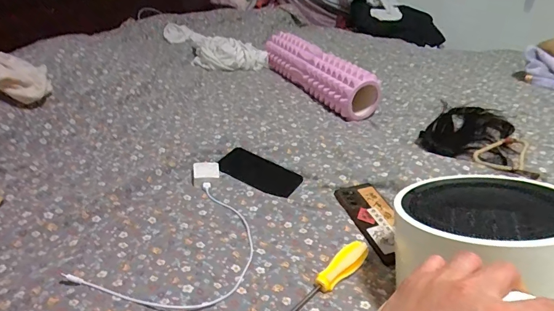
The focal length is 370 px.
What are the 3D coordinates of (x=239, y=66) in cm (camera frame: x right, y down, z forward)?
(-11.4, -27.2, 113.4)

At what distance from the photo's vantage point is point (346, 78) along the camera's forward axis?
902mm

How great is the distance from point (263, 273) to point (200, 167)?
0.269 metres

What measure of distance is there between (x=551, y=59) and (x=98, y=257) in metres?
1.314

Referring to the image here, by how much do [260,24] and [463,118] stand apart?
982 millimetres

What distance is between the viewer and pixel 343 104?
0.910 m

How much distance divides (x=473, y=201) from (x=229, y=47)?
0.876m

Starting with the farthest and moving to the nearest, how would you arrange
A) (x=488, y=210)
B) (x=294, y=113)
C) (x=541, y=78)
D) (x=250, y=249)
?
1. (x=541, y=78)
2. (x=294, y=113)
3. (x=250, y=249)
4. (x=488, y=210)

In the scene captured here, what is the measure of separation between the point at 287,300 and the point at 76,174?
0.474 metres

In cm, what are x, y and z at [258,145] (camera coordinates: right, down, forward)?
(-3.8, -2.1, 76.8)

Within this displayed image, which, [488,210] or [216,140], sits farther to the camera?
[216,140]

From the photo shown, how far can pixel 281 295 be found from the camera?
0.458 meters

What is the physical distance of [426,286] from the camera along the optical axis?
27.2 cm

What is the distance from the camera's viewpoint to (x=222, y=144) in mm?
761

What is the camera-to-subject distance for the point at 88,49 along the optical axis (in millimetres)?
923

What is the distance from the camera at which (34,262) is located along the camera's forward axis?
0.502 m

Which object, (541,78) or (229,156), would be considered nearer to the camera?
(229,156)

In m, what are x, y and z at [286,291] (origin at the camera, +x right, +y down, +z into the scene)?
(0.012, 0.170, 0.464)

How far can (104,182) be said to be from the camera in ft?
2.193

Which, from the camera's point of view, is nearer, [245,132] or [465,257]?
[465,257]

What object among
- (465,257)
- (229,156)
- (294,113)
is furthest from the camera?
(294,113)

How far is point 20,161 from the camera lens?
2.264 ft

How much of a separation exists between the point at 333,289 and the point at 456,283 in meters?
0.239
